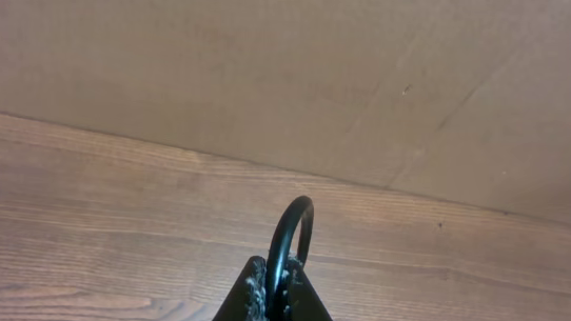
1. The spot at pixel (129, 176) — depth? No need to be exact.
around 53 centimeters
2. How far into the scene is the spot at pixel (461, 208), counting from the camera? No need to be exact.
around 74 centimeters
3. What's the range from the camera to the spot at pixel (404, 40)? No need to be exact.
around 45 centimeters
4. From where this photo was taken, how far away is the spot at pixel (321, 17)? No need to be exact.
around 43 centimeters
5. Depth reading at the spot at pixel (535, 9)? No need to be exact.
around 42 centimeters
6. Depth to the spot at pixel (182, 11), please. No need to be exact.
around 42 centimeters
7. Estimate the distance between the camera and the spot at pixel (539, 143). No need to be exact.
around 61 centimeters
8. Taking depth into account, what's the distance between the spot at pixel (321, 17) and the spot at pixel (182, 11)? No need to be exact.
around 17 centimeters
